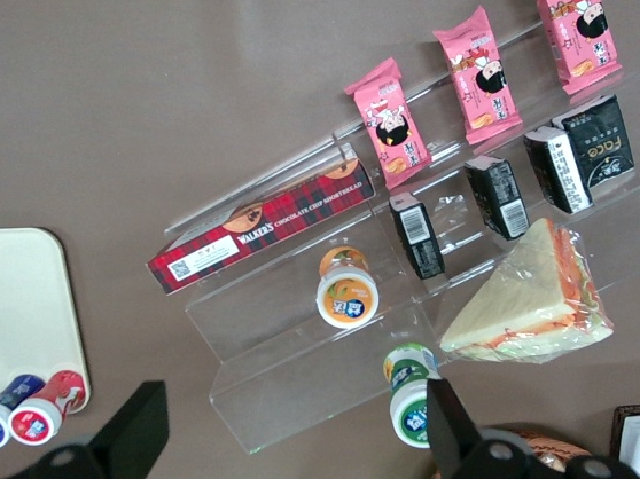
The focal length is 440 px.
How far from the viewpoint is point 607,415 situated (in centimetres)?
61.7

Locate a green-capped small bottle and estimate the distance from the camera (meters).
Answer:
[412, 409], 0.351 meters

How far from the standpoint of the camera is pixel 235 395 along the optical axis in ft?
1.479

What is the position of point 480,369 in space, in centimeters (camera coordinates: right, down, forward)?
(22.0, 17.9, 60.3)

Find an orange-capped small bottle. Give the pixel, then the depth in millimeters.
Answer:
(346,291), 390 millimeters

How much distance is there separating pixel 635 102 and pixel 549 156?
0.737ft

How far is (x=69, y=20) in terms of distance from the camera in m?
0.494

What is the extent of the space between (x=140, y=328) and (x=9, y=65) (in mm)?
352

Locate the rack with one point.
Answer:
(302,347)

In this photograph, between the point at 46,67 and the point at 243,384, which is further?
the point at 46,67

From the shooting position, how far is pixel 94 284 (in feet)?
1.901

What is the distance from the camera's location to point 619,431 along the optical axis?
0.608 m

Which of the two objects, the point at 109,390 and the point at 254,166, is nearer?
the point at 254,166

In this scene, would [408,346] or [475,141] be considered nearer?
[408,346]

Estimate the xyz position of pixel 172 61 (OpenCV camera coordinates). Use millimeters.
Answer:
(-169, -205, 504)

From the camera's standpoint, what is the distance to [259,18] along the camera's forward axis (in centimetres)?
48.9

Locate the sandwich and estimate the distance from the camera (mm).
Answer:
[529, 301], 329 mm

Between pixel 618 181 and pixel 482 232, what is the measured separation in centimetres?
16.1

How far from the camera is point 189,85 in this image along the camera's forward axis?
510 mm

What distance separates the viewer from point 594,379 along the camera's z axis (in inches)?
23.74

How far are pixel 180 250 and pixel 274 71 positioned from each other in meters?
0.229
